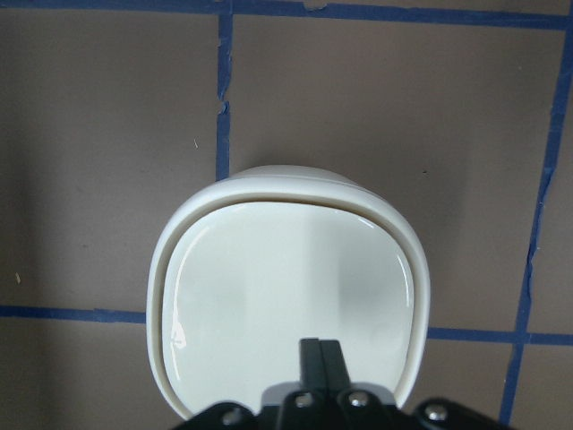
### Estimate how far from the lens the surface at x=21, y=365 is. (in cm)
roughly 34.5 centimetres

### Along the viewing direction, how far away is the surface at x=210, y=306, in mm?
roughly 187 millimetres

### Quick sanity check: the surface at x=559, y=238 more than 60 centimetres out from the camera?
no

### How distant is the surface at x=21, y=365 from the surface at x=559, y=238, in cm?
roughly 44.6 centimetres

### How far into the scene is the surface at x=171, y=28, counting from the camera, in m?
roughly 0.288 metres

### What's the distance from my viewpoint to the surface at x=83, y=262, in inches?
roughly 12.8 inches

